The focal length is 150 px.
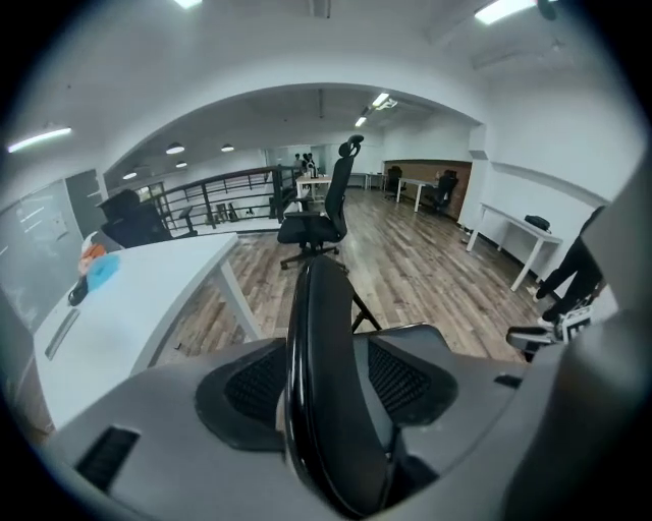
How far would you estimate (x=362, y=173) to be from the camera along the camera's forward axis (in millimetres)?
5961

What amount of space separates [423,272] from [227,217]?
3.46 metres

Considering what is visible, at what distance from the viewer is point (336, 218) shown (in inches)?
45.56

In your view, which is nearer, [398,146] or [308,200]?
[308,200]

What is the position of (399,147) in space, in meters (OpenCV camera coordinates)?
(2.681, -4.321, 4.641)

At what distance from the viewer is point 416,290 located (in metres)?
1.26

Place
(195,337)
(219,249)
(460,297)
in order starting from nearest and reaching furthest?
(219,249) → (195,337) → (460,297)

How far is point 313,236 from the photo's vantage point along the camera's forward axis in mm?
1129

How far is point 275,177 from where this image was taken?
2.15 m

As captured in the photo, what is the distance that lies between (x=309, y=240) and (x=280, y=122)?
5.92m

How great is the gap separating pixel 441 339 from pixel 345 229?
1.07 meters

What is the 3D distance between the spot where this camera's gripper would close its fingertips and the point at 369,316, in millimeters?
444

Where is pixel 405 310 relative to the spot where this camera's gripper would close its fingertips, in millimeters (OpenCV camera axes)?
(592, 321, 972)

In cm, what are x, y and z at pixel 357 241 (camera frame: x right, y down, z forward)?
(40.3, -28.8, 209.7)

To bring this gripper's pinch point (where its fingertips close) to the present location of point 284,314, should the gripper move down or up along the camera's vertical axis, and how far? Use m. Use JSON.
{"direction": "down", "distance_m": 0.342}

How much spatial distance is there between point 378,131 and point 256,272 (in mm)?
6992

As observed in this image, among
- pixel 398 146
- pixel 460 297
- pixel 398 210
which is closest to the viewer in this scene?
pixel 460 297

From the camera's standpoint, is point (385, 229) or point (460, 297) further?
point (385, 229)

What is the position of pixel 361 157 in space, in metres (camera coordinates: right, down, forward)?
(1.405, -4.476, 5.707)

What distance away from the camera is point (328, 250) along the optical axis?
1.69m

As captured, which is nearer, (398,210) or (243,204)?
(243,204)

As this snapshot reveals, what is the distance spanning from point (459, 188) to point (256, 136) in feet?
21.44

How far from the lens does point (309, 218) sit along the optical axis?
1.04 meters

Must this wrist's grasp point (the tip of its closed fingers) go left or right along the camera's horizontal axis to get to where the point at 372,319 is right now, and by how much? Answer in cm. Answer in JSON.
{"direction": "right", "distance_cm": 15.0}

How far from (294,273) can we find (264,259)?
495 mm

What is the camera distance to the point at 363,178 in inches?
240.89

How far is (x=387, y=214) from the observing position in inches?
128.82
